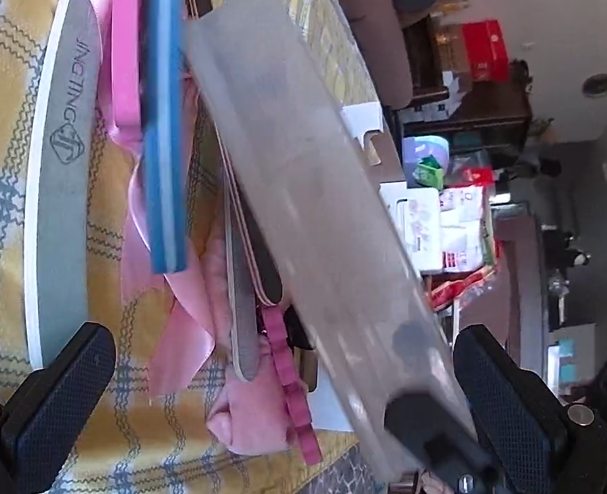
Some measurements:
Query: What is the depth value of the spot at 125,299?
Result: 13.5 centimetres.
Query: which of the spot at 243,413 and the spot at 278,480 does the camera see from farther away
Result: The spot at 278,480.
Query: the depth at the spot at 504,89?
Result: 236.8 centimetres.
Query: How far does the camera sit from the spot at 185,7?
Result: 16.1 centimetres.
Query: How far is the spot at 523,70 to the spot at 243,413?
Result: 299.1 centimetres.
